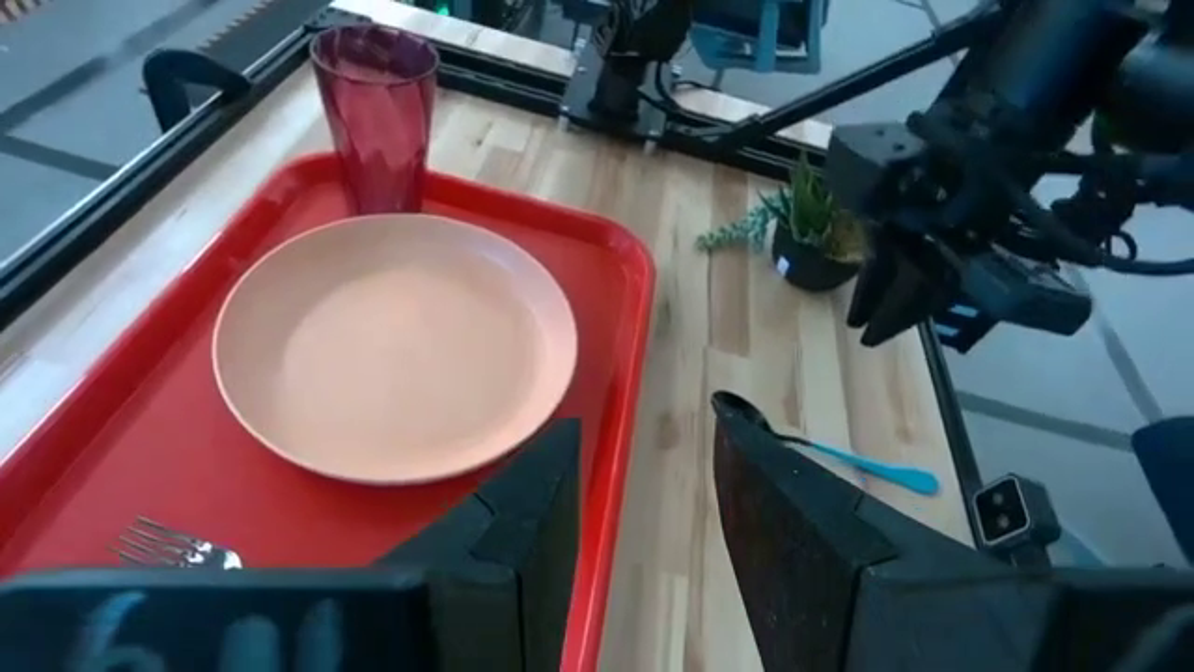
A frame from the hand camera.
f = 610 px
A hand reaching in from which edge of the photo is less likely to knock the cup, left or right? -> Right
If I poke the cup on its left side, will it slide toward the centre of the photo? -> Yes
Which side border of the image, right or left, has more space between it and the plate seen at (396, 338)? -> Right
Compared with the left side of the image, does the right side show more or less of the tray seen at (138, 448)? -> Less
